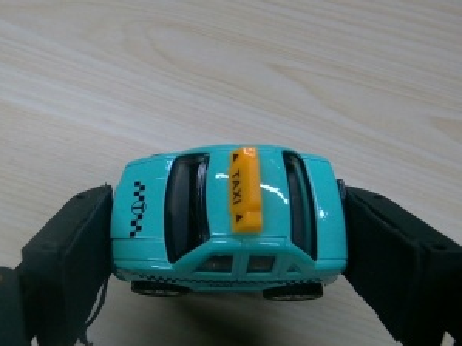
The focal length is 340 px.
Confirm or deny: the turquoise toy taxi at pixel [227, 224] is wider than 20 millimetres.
yes
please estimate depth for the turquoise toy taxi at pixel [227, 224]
7.0 centimetres
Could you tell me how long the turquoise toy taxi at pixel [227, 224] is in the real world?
5.5 centimetres
